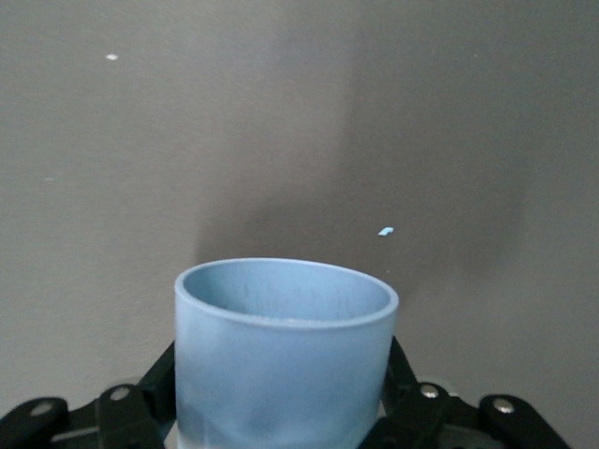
Prompt: Tell me the distance between the spot at (252, 400) and the cup at (281, 355). Tell me briefly.
Response: Roughly 1.6cm in a straight line.

Prompt: Determine whether the spot at (126, 15) or the spot at (252, 400) is closer to the camera. Tell me briefly.
Response: The spot at (252, 400) is closer.

Prompt: Distance of the spot at (110, 366) from the lens? Tell me briefly.
Response: Close to 18.1cm.

